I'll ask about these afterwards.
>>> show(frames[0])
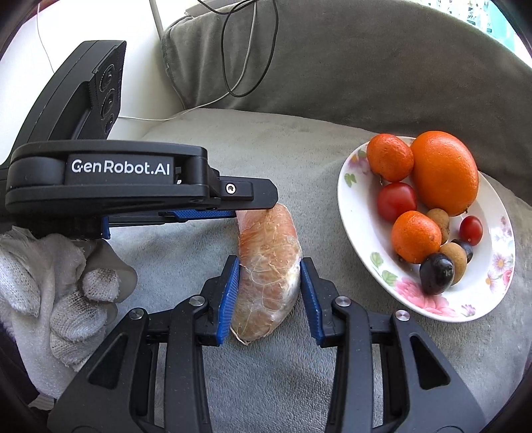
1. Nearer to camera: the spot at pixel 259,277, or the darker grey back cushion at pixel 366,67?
spot at pixel 259,277
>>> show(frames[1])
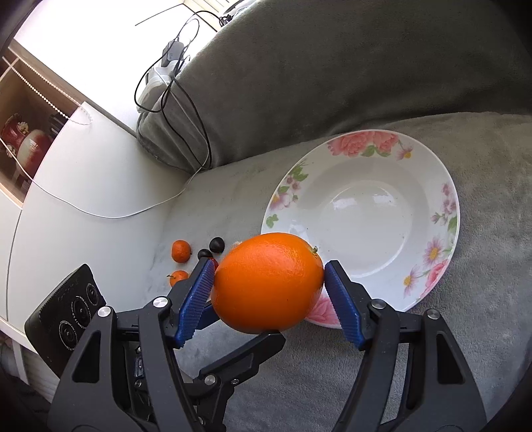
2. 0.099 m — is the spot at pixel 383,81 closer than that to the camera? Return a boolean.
False
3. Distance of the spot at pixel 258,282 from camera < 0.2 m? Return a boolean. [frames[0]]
True
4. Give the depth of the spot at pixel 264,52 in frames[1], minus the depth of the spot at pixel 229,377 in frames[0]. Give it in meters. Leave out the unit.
0.098
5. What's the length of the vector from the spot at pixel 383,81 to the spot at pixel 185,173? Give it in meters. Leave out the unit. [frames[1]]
0.520
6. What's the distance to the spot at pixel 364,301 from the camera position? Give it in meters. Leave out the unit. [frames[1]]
0.075
